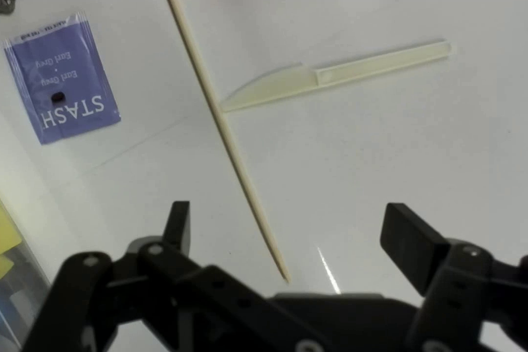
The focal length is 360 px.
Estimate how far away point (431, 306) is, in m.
0.083
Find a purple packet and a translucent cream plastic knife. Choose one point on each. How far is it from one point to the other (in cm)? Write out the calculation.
Purple packet: pixel (61, 82), depth ≈ 25.3 cm
Translucent cream plastic knife: pixel (296, 79), depth ≈ 23.6 cm
Gap in the image plane ≈ 16.2 cm
Depth gap = 25.3 - 23.6 = 1.7 cm
Distance = √(gap in the image plane² + depth gap²) = √(16.2² + 1.7²) = 16.3 cm
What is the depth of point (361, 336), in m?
0.083
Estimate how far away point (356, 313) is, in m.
0.090
